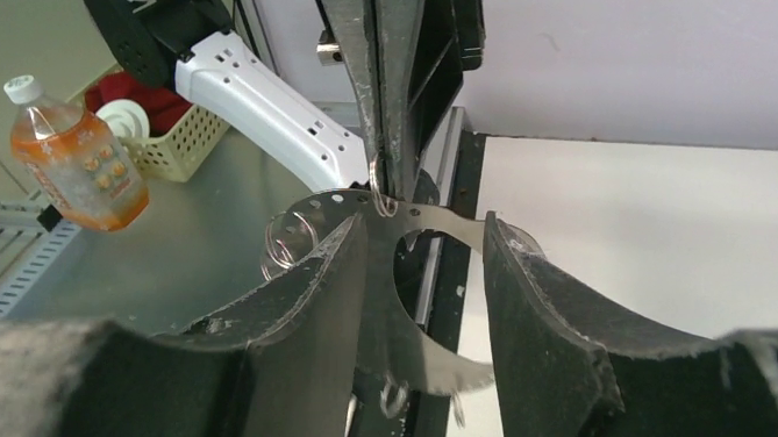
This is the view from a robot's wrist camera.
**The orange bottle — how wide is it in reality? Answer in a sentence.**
For the orange bottle, the width is 9.5 cm.

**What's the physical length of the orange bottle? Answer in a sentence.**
The actual length of the orange bottle is close to 19.8 cm.

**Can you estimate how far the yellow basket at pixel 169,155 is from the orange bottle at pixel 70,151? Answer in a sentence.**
The direct distance between the orange bottle at pixel 70,151 and the yellow basket at pixel 169,155 works out to 11.7 cm.

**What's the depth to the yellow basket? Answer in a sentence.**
The distance between the lens and the yellow basket is 64.5 cm.

